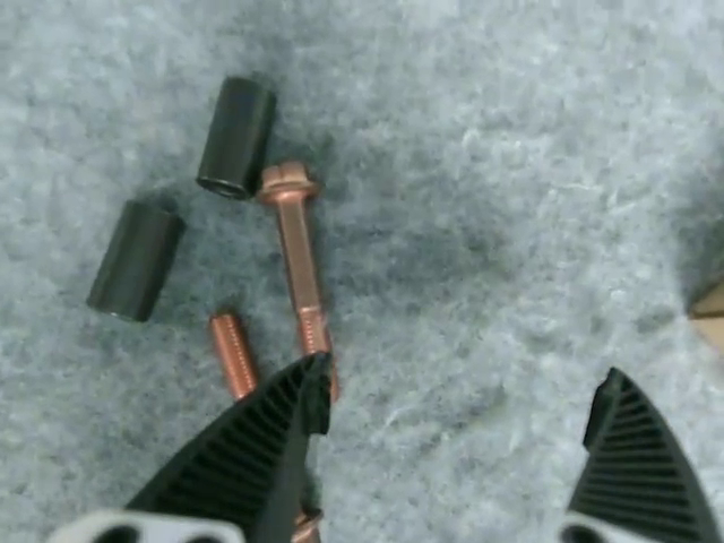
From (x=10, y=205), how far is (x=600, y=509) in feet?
0.595

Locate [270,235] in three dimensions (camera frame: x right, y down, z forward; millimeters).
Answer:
(-34, -12, 164)

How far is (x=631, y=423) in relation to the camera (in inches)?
3.90

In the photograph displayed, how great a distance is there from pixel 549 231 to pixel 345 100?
0.262 feet

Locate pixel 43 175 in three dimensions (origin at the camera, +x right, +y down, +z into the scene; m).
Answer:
(-0.106, -0.031, 0.163)

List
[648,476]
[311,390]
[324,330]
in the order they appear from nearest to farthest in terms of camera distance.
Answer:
1. [648,476]
2. [311,390]
3. [324,330]

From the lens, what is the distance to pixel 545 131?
172mm

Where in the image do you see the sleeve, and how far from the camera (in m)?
[239,136], 0.156 m

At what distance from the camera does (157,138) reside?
0.546 feet

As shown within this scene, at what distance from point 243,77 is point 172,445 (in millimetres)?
119

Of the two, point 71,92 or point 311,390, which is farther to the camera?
point 71,92

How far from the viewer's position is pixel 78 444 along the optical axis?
6.05 inches

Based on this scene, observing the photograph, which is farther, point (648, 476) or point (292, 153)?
point (292, 153)

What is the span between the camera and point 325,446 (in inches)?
6.14

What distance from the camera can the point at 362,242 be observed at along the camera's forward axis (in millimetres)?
164

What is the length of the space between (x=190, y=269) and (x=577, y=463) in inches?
5.29

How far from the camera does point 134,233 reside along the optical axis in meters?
0.150

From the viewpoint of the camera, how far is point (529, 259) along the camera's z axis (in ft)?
0.543
